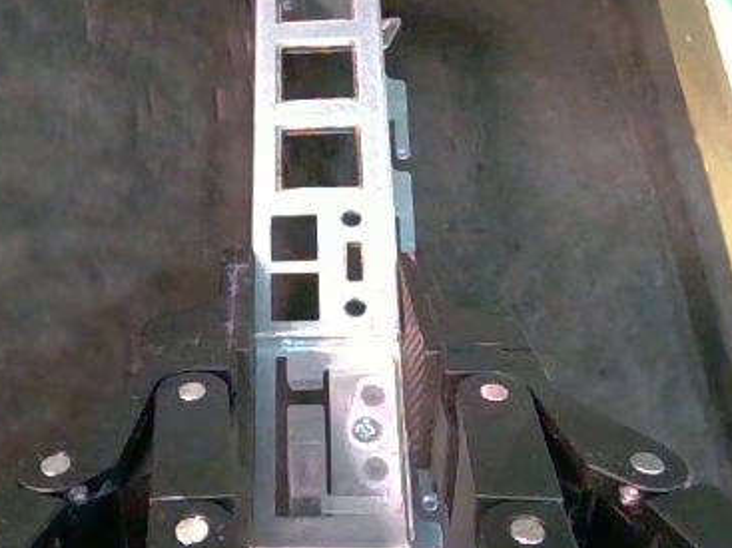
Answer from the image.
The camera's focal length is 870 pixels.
Where along the depth axis is the surface at [72, 391], counting from the camera, in cm?
Answer: 15.1 cm
how far between the surface at [595, 170] and the surface at [72, 391]
Give it in cm.
Answer: 19.8 cm
If I'm looking through this camera, how far away is the surface at [184, 363], in cm?
Answer: 12.7 cm
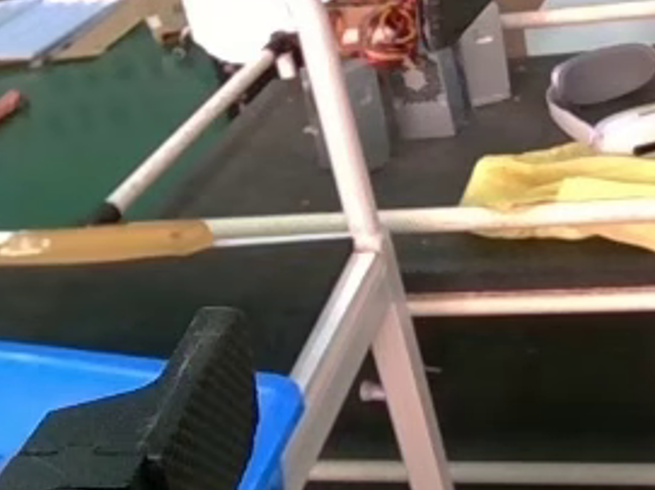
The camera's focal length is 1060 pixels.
Where along the depth axis is the surface at [477, 476], counting from the camera, in cm?
Answer: 147.5 cm
how far between the surface at [646, 189] and the surface at [286, 61]
Give it in cm.
Answer: 90.5 cm
If I'm looking through this camera, how far away is the surface at [607, 409], in cm?
Answer: 152.4 cm
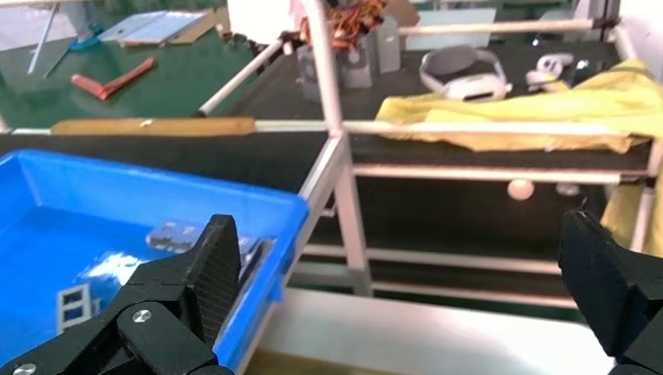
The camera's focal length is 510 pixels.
Where along the depth axis is the surface at [416, 281], counting from the camera, in cm?
Answer: 145.6 cm
how far between the surface at [547, 346] and the surface at [45, 201]
Give it in cm.
Answer: 67.1 cm
If I'm looking through this camera, how far away is the surface at [394, 314], in cm?
Answer: 75.6 cm
